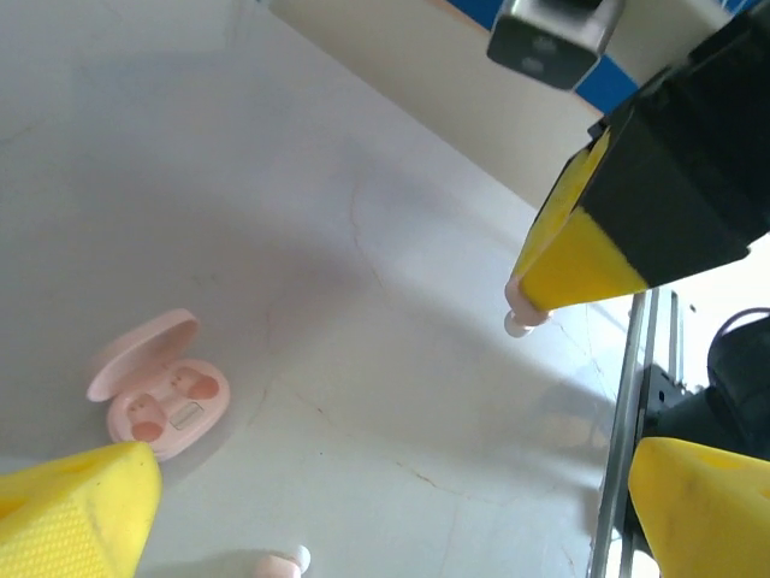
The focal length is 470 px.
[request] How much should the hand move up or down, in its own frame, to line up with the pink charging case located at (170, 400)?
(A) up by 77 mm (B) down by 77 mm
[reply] (B)
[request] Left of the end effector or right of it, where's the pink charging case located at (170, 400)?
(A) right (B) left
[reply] (B)
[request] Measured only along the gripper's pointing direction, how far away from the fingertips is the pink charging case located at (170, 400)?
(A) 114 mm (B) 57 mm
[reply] (A)
